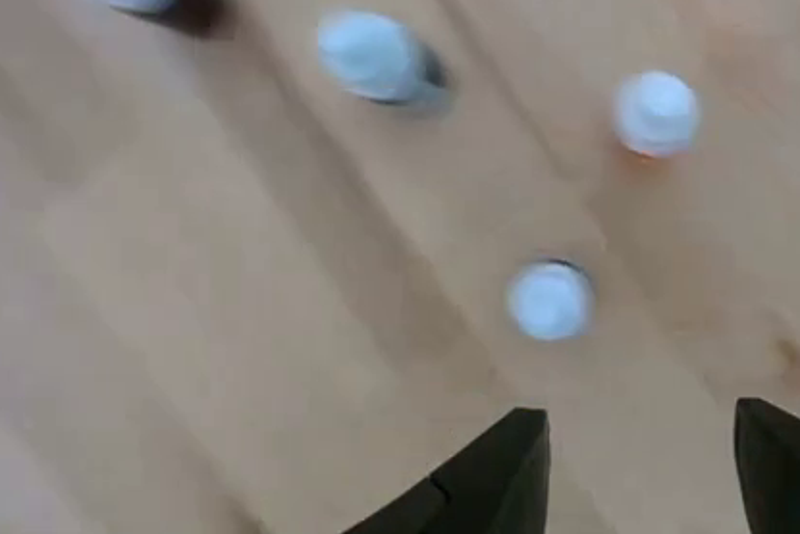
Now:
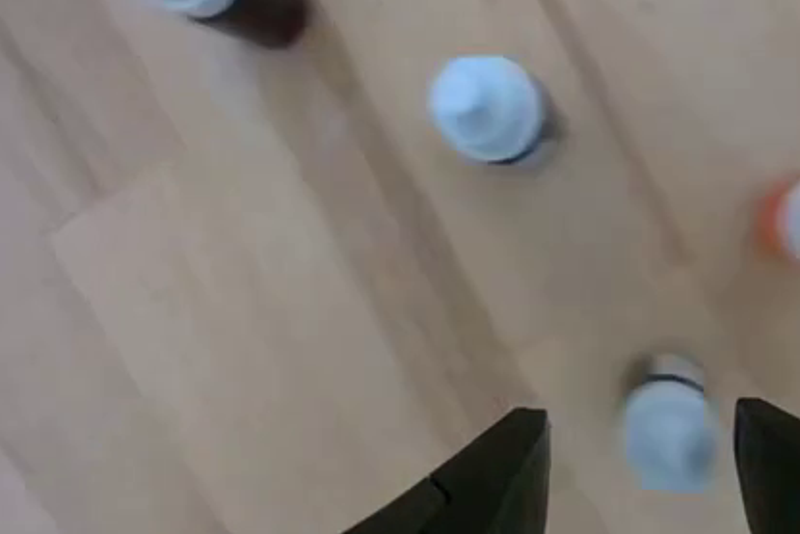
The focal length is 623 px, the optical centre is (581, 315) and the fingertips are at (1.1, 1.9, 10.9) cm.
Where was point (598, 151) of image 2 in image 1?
[481, 94]
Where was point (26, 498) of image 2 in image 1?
[39, 478]
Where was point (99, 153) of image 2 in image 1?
[63, 145]
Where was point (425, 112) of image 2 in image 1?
[326, 68]
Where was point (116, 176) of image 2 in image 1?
[81, 165]
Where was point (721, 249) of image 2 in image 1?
[588, 159]
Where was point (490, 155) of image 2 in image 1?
[376, 92]
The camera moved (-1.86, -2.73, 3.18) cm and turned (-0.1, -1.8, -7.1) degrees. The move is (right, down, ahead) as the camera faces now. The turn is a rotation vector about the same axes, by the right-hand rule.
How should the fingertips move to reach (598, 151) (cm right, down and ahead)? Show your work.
Same point in image 1: (481, 94)
Lens distortion: small
Without the rotation = (481, 94) rotated by (0.1, 1.8, 7.1) degrees = (529, 84)
Disparity in x = 529 − 598 = -69 px
Pixels from centre = 529 − 581 = -52 px
Depth = (focal length × move right − pixels from centre × move ahead) ÷ disparity = (623 × (-1.86) − (-52) × 3.18) ÷ (-69) = (-1158.78 − (-165.36)) ÷ (-69) = -993.42 ÷ (-69) = 14.4 cm
Right of the camera = (x − centre x) × depth ÷ focal length = (598 − 581) × 14.4 ÷ 623 = 0.4 cm
Down from the camera = (y − centre y) × depth ÷ focal length = (151 − 315) × 14.4 ÷ 623 = -3.8 cm
From the fingertips = (right, down, depth) − fingertips = (0.4, -3.8, 14.4) − (1.1, 1.9, 10.9) = (-0.7, -5.7, 3.5) cm
Would closing now pinch that exact spot? no
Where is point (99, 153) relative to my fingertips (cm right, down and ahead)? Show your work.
Same point in image 1: (63, 145)
Lens distortion: small
Without the rotation = (63, 145) rotated by (0.1, 1.8, 7.1) degrees = (119, 88)
Disparity in y = 88 − 153 = -65 px
Pixels from centre = 88 − 315 = -227 px
Depth = (focal length × move down − pixels from centre × move ahead) ÷ disparity = (623 × (-2.73) − (-227) × 3.18) ÷ (-65) = (-1700.79 − (-721.86)) ÷ (-65) = -978.93 ÷ (-65) = 15.1 cm
Right of the camera ≈ -11.9 cm
Down from the camera ≈ -4.0 cm
From the fingertips = (right, down, depth) − fingertips = (-11.9, -4.0, 15.1) − (1.1, 1.9, 10.9) = (-13.0, -5.9, 4.2) cm
Would closing now pinch that exact spot? no
